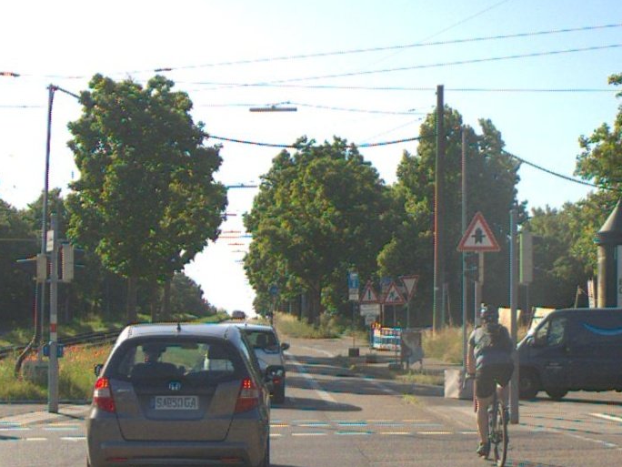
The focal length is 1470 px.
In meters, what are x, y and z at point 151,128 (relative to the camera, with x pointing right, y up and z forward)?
(-5.14, 3.19, 47.52)

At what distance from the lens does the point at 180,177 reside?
4725 centimetres

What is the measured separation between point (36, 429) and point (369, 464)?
21.8 ft

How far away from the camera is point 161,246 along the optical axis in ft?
190

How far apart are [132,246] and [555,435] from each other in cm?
3086

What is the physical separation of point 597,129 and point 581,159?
1.53m

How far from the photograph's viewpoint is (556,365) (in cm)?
3568

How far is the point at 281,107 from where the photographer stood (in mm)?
50112

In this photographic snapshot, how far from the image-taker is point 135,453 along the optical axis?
12.4 m

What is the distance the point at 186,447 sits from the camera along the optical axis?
12.5 m

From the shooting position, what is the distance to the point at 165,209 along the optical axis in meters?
47.4

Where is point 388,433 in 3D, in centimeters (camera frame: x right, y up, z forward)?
(109, -267, 2043)

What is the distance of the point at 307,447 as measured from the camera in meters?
17.8

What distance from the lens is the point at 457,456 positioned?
16.7 metres

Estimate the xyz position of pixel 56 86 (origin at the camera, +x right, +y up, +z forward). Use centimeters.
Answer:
(-523, 288, 3034)

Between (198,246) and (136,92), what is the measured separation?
13647 millimetres

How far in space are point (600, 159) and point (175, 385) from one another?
58.2 m
